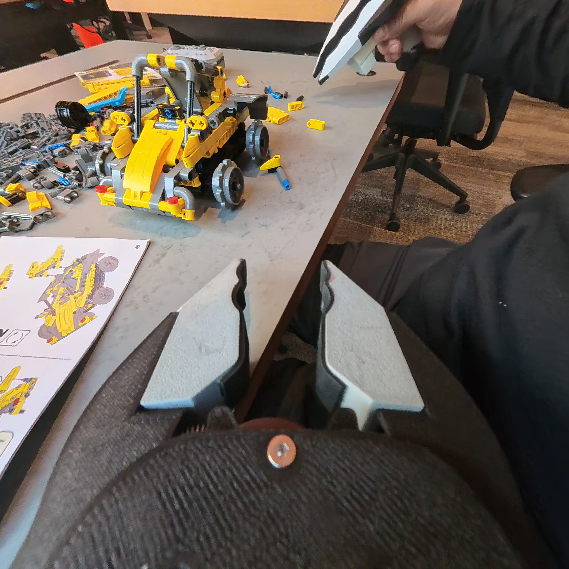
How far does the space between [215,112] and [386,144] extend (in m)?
1.24

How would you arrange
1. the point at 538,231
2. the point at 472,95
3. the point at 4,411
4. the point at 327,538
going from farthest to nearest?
the point at 472,95 → the point at 538,231 → the point at 4,411 → the point at 327,538

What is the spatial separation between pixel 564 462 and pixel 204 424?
5.69 inches

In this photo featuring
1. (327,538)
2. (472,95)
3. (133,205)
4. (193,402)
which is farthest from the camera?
(472,95)

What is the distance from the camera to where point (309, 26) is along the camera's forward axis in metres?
0.49

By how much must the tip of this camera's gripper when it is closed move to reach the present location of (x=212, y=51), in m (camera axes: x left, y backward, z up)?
(0.126, -0.267, 0.395)

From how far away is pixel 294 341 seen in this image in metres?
0.83

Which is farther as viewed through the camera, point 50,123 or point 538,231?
point 50,123

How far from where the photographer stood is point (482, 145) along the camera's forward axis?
89.5 cm

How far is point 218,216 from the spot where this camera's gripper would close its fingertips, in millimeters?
98

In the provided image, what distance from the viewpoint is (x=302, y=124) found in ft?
1.05

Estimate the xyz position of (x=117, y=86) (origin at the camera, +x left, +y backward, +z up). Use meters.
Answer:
(0.262, -0.374, 0.311)

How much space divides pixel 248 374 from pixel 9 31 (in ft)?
7.44

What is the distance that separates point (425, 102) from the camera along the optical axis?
864mm

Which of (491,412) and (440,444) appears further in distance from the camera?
(491,412)

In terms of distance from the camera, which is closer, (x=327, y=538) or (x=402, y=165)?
(x=327, y=538)

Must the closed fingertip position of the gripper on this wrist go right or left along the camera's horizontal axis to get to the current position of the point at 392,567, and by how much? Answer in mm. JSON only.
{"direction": "right", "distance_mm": 17}

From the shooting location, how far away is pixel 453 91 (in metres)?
0.75

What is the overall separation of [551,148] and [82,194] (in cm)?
248.4

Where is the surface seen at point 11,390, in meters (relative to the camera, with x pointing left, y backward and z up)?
(0.143, -0.125, -0.055)

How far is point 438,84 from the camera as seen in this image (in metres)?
0.95

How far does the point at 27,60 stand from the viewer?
1565mm

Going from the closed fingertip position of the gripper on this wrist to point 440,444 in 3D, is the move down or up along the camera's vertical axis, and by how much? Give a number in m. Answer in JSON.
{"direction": "down", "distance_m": 0.051}

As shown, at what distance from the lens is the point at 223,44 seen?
1.970ft

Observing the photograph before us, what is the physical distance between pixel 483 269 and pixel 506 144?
2.19 m

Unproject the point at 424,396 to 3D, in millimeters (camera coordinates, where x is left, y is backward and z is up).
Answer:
(-38, -64, -30)

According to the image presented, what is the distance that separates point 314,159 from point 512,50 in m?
0.28
